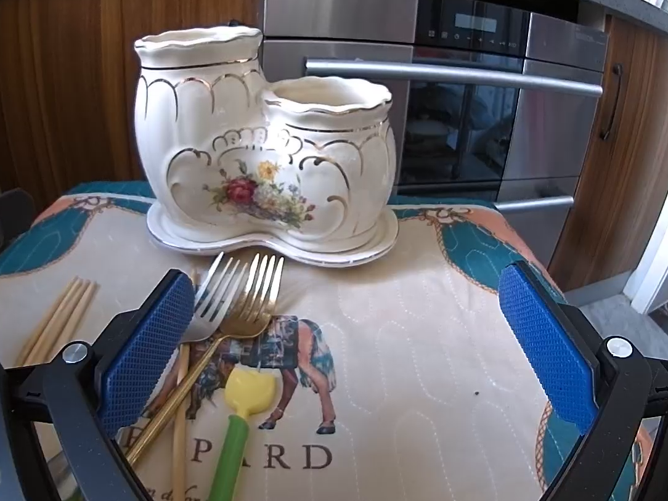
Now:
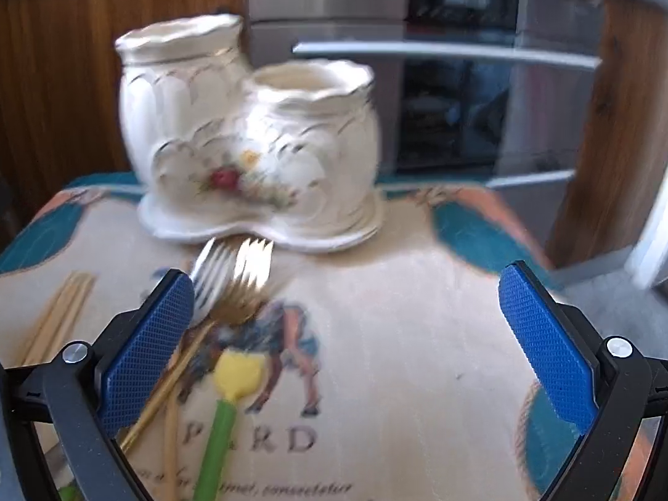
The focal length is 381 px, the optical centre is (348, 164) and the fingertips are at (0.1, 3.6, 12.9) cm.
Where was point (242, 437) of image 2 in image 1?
[256, 455]
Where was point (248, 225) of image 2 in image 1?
[260, 239]
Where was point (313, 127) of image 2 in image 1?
[335, 141]
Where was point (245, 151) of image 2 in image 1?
[263, 163]
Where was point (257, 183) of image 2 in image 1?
[273, 196]
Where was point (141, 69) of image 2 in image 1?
[160, 74]
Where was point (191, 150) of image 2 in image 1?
[208, 158]
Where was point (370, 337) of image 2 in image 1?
[385, 355]
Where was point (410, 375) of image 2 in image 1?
[426, 393]
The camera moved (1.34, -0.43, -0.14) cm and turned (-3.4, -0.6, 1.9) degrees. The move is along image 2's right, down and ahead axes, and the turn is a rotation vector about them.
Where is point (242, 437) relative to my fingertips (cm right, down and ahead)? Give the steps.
Same point in image 1: (256, 455)
Lens distortion: too large to triangulate
Depth by eye ≈ 13.7 cm
Right of the camera ≈ -4.9 cm
Down from the camera ≈ 12.6 cm
Offset = (right, down, depth) − fingertips = (-4.9, 12.6, 13.7) − (0.1, 3.6, 12.9) = (-5.0, 9.0, 0.8) cm
Between the fingers? no
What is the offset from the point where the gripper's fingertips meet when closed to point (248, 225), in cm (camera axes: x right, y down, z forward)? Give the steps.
Same point in image 1: (260, 239)
Lens distortion: too large to triangulate
Depth by eye ≈ 25.1 cm
Right of the camera ≈ -6.8 cm
Down from the camera ≈ 4.2 cm
Offset = (right, down, depth) − fingertips = (-6.8, 4.2, 25.1) − (0.1, 3.6, 12.9) = (-6.9, 0.6, 12.2) cm
Between the fingers? no
